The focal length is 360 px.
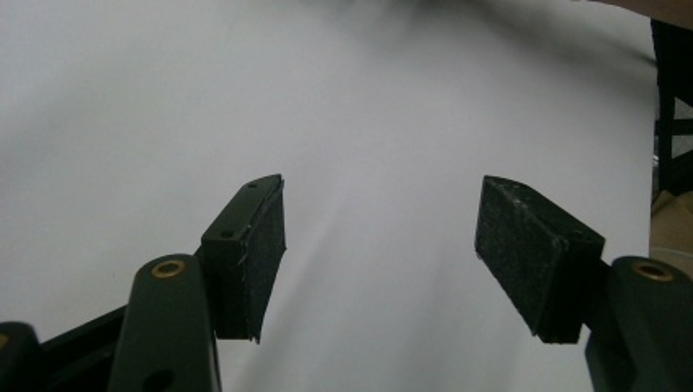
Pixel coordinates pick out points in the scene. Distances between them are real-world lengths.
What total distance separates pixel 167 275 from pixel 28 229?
135 mm

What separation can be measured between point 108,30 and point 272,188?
0.182m

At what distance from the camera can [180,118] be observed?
0.621 feet

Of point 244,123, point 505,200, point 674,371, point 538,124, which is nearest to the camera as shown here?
point 674,371

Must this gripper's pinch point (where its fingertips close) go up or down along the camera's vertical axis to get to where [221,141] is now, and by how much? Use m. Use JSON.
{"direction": "up", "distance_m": 0.031}

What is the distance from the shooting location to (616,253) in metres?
0.222

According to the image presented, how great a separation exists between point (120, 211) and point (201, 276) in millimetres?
125

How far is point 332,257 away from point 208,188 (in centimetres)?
7.1

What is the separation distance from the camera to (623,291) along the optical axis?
6.2cm

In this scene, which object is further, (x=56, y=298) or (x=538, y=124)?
(x=538, y=124)

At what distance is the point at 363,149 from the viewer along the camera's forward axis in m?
0.208

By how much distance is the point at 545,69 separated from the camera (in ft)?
0.896

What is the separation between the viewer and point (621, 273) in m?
0.065

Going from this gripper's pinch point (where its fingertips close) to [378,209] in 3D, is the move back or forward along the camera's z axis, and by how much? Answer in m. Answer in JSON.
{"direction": "forward", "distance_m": 0.083}

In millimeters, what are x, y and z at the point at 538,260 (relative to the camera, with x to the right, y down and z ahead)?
(42, 14, 77)

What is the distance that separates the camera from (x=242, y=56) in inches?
8.45

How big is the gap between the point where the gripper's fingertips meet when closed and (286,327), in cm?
8.5

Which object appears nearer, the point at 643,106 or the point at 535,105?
the point at 535,105

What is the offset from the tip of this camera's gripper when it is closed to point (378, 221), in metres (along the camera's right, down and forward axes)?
(0.007, 0.012, 0.081)

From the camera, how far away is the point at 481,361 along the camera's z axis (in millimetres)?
176

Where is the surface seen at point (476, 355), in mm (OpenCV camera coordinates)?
(65, 80, 176)

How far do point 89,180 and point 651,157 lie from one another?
14.31 inches

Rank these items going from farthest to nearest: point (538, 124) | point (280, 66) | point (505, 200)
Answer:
point (538, 124) > point (280, 66) > point (505, 200)

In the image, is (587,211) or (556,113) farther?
(556,113)

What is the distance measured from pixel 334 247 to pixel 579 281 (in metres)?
0.122

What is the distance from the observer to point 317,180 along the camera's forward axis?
0.634ft

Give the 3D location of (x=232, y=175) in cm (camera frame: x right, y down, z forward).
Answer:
(-5.9, -1.1, 18.4)
